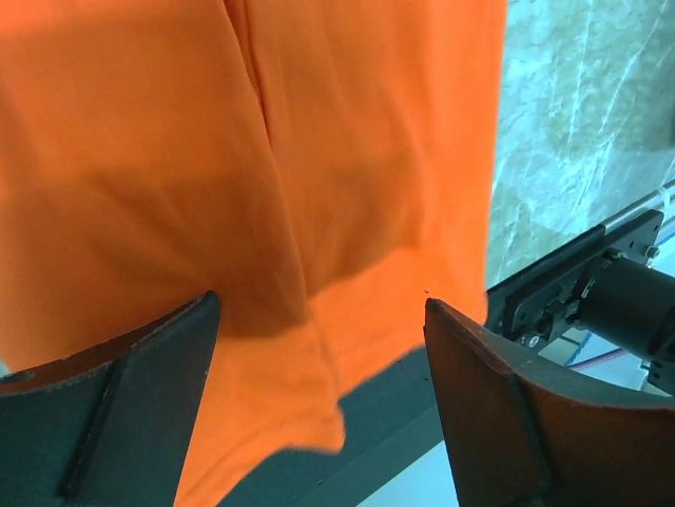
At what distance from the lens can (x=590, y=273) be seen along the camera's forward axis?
303 mm

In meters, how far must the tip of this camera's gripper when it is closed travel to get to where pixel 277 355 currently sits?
0.035

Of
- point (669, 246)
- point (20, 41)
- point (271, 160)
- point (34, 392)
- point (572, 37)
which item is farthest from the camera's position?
point (669, 246)

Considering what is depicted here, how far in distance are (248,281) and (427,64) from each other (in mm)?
109

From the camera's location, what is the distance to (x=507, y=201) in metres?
0.233

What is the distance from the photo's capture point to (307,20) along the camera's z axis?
0.425 feet

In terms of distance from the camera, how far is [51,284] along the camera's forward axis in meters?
0.118

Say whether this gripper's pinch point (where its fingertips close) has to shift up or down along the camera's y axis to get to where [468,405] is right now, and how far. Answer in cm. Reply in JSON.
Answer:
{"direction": "down", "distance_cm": 1.8}

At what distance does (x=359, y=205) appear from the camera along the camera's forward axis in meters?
0.170

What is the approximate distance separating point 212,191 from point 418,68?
0.304 ft

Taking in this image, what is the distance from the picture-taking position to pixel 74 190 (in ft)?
0.377

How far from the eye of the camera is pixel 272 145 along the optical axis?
14.0cm

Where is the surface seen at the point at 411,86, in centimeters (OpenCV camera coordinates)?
(3.0, -6.7, 16.2)

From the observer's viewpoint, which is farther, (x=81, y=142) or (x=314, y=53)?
(x=314, y=53)

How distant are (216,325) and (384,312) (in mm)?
84

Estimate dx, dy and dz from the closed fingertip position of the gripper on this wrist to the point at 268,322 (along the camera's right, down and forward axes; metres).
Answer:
(-0.021, 0.008, 0.013)

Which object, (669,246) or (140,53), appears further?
(669,246)

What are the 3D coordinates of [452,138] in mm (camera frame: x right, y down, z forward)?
(53, -53, 186)

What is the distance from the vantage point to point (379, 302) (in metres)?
0.196

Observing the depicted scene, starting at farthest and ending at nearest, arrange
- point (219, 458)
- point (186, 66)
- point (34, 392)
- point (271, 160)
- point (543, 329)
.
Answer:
point (543, 329) → point (219, 458) → point (271, 160) → point (186, 66) → point (34, 392)

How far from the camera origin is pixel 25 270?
114mm

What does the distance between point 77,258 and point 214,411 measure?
0.254ft

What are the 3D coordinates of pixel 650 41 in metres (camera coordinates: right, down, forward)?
(0.191, -0.130, 0.248)

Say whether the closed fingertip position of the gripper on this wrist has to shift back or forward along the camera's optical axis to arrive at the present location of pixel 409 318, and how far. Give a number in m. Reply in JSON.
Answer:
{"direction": "forward", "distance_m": 0.062}

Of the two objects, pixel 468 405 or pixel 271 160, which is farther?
pixel 271 160

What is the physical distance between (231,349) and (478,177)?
0.466ft

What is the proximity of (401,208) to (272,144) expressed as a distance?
6.7cm
